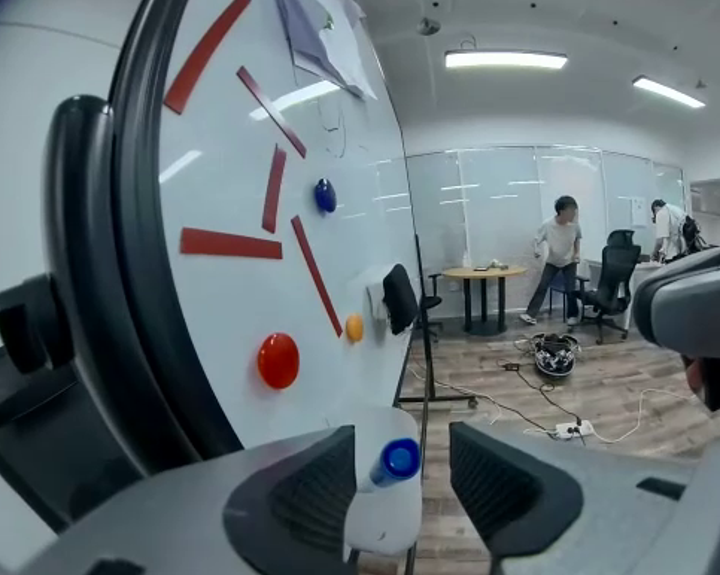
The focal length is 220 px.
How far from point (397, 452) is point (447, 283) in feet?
9.800

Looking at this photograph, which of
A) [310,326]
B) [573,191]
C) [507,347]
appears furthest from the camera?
[573,191]

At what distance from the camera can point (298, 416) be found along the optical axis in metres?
0.126

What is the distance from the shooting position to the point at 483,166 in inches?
100.73

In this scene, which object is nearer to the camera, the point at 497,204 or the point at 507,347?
the point at 507,347

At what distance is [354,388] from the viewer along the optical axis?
0.692 ft

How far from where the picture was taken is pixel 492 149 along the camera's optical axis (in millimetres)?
2473

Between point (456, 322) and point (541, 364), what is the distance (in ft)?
4.541

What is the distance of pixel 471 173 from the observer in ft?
8.632

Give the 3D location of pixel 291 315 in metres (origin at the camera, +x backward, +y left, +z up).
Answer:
(-0.141, 0.043, -0.017)

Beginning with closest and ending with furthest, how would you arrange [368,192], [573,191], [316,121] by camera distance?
[316,121], [368,192], [573,191]

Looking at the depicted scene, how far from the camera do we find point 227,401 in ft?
0.279

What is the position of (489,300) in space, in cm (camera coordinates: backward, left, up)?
(-263.5, -168.6, -13.6)

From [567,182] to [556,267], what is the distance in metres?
1.257

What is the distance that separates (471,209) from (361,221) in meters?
2.976

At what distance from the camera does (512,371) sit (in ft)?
4.988

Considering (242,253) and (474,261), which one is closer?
(242,253)

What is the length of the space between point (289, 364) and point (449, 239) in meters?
3.103

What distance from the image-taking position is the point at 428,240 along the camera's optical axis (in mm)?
2981

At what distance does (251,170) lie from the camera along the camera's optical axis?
11.8cm

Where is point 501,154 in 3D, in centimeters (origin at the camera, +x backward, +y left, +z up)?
(-244.2, -178.2, 184.3)

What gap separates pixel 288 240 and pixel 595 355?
2555 mm

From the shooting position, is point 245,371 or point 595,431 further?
point 595,431
